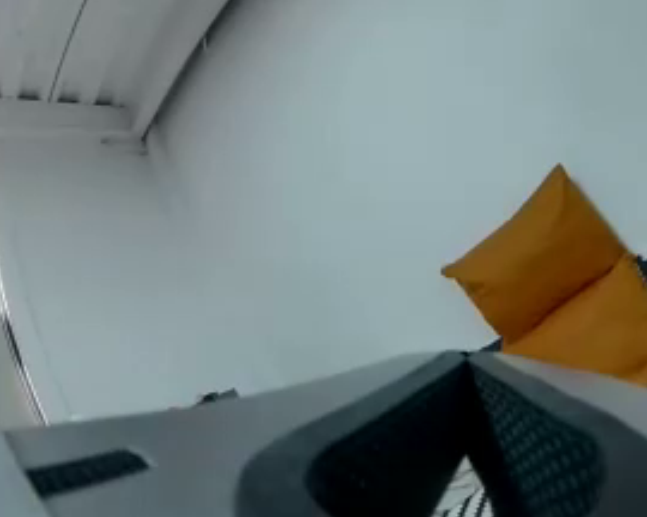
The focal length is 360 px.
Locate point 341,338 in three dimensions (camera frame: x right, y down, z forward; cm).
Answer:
(6.4, 32.1, 151.7)

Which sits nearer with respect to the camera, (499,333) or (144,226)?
(499,333)

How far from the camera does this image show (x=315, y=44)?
4.251ft

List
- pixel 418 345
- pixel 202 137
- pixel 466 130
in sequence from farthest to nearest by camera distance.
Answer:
pixel 202 137 → pixel 418 345 → pixel 466 130

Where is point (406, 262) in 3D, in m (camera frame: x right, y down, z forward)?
(0.276, 0.017, 1.241)

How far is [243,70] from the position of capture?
5.211ft

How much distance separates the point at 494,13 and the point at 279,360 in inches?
66.95

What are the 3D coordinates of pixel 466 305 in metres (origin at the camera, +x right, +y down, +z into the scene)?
(0.450, 0.166, 1.139)

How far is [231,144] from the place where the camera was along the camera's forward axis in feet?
5.64

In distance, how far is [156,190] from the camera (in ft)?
6.98

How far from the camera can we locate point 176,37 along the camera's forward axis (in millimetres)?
1661

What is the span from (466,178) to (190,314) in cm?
153.4

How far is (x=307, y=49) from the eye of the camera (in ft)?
4.34

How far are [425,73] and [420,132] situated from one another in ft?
0.66

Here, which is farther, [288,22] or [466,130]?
[288,22]

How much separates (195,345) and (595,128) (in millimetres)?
1937

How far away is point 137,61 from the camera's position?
5.836 ft

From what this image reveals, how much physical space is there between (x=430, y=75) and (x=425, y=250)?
0.58 m

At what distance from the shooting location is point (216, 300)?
2050 millimetres

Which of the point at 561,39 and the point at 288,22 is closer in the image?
the point at 561,39

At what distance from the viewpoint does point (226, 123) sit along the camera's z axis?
172.0 cm

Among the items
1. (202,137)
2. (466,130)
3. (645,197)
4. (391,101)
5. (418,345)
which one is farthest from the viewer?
(202,137)

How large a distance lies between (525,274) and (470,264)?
170 mm
